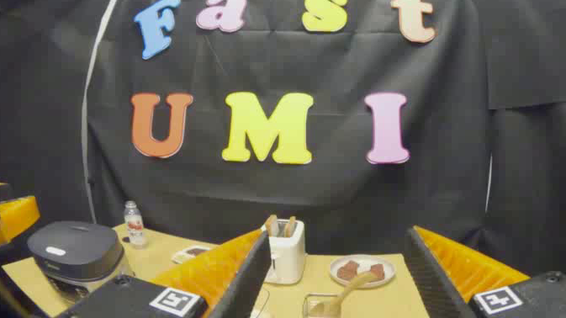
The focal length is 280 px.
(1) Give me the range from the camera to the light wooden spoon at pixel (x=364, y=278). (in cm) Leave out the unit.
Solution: 45.6
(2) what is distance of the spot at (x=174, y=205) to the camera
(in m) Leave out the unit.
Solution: 1.123
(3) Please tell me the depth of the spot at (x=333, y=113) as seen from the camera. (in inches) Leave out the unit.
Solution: 41.2
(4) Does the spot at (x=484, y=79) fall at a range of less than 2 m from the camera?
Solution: yes
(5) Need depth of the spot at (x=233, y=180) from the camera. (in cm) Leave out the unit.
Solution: 109.5
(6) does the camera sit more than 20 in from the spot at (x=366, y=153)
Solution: yes
